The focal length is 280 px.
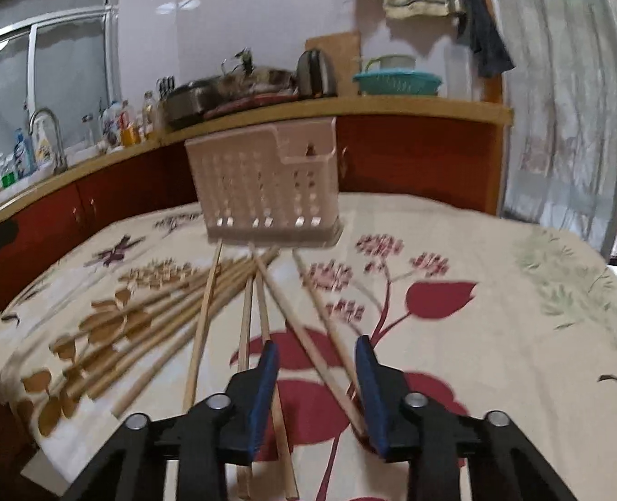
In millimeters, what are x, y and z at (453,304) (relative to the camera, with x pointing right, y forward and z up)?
(123, 213, -44)

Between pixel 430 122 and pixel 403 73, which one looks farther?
pixel 403 73

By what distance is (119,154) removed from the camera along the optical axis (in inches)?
31.36

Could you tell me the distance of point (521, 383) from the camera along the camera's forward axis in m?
0.130

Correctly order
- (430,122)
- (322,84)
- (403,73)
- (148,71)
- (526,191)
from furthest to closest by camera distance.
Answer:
(148,71), (526,191), (322,84), (403,73), (430,122)

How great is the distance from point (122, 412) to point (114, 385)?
34 millimetres

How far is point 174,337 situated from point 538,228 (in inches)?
19.92

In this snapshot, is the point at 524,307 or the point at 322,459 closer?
the point at 322,459

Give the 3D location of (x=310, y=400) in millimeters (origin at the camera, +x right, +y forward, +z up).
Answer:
(1, 151, -89)

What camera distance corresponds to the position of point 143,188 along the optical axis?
0.918 meters

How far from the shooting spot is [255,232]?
344 mm

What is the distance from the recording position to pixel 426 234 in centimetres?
33.7

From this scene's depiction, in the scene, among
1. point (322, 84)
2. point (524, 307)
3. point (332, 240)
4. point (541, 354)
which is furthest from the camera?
point (322, 84)

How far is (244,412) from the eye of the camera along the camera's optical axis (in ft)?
0.241

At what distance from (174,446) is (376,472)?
0.103 meters

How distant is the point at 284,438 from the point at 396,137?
1.926ft

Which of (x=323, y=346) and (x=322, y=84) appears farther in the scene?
(x=322, y=84)

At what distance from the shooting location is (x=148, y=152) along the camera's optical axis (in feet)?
2.966

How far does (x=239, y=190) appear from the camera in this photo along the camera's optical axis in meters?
0.322

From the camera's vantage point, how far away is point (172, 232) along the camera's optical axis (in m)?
0.446

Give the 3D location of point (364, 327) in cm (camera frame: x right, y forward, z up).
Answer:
(4.2, 20.5, -5.8)

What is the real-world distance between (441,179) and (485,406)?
523 millimetres

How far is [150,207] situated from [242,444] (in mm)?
1100
